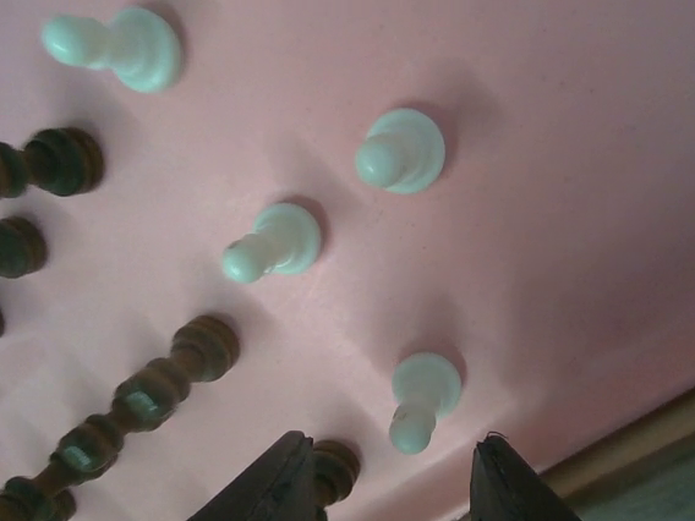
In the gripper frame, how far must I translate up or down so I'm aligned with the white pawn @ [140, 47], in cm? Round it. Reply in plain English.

I'd say 7 cm up.

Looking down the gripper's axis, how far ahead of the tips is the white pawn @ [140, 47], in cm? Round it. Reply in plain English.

About 3 cm.

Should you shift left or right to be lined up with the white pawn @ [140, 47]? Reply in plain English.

Left.

